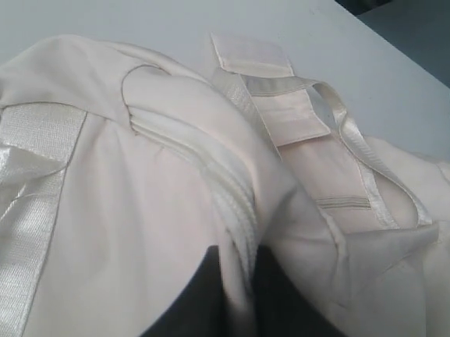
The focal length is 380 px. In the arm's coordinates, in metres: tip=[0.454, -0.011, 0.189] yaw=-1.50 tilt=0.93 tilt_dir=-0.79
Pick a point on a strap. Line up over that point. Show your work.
Strap: at (26, 160)
Going straight down, the gripper lands at: (74, 261)
Gap right in the image ~ -0.024 m
Gap up in the image ~ 0.052 m
Image right, in the arm's axes = (cos(yaw), sin(yaw)) = (cos(-1.50), sin(-1.50)) = (0.071, -0.997)
Image up, in the arm's axes = (-sin(yaw), cos(yaw)) = (0.997, 0.071)
Move = gap right * image right + gap up * image up = -0.024 * (0.071, -0.997) + 0.052 * (0.997, 0.071) = (0.050, 0.028) m
Target = tip + move = (0.454, -0.011) + (0.050, 0.028) = (0.504, 0.017) m
Distance to move = sqrt(0.050**2 + 0.028**2) = 0.057 m
Lined up to begin with (within 0.02 m)? 0.057 >= 0.02, so no
